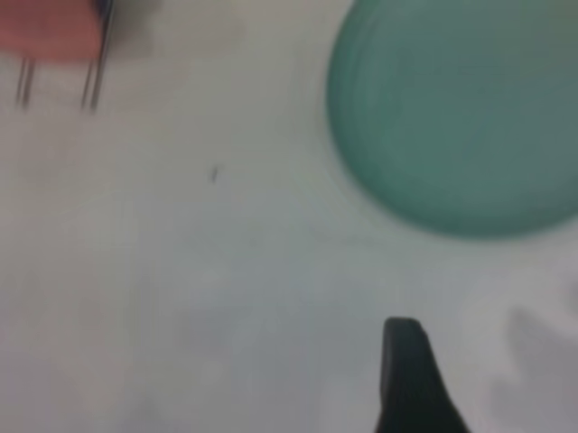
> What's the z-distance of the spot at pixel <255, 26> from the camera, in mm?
435 mm.
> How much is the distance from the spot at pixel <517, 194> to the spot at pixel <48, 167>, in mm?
385 mm.
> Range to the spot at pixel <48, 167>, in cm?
49.2 cm.
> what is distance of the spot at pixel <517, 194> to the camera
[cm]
33.2 cm.
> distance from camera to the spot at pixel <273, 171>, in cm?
40.6 cm.
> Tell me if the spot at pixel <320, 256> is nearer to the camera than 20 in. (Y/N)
Y.
